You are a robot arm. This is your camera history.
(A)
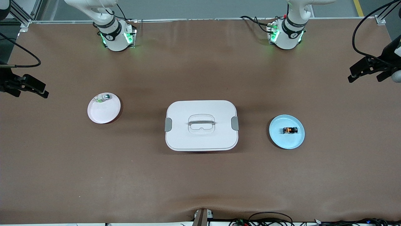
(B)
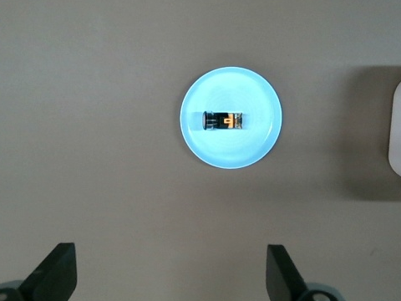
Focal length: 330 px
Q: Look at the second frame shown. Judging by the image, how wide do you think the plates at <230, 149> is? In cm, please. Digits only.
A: 18.8
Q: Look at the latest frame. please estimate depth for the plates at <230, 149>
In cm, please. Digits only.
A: 61.0
